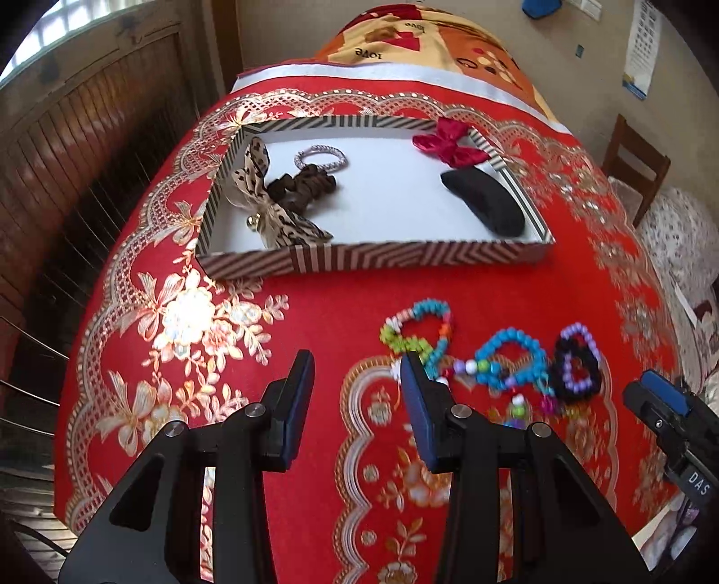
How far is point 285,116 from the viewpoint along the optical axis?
1.164 ft

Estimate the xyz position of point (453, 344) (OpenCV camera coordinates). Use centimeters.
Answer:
(7.6, 3.9, 20.4)

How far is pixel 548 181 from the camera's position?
0.343 metres

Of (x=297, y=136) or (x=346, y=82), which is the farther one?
(x=346, y=82)

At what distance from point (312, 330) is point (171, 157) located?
1.205 feet

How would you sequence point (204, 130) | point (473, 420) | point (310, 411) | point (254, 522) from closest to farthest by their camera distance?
point (254, 522), point (473, 420), point (310, 411), point (204, 130)

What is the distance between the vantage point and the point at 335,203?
0.269m

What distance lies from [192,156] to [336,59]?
31.5 centimetres

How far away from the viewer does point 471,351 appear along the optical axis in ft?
0.663

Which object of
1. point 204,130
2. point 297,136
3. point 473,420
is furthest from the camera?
point 204,130

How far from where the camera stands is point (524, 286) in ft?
0.772

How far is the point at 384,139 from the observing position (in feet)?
1.110

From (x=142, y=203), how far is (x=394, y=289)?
34.0 cm

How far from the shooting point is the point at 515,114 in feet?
1.241

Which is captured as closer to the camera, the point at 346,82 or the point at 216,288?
the point at 216,288

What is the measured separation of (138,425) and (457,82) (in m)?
0.646

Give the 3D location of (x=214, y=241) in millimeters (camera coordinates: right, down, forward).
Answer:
(-125, -46, 220)

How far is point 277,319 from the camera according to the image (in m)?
0.208

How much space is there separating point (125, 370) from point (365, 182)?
12.08 inches

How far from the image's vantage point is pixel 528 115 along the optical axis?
38.2 cm

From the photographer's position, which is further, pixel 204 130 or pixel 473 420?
pixel 204 130

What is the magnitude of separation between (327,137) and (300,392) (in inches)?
13.56

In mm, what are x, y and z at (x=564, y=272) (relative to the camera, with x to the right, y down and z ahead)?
(238, -25, 250)
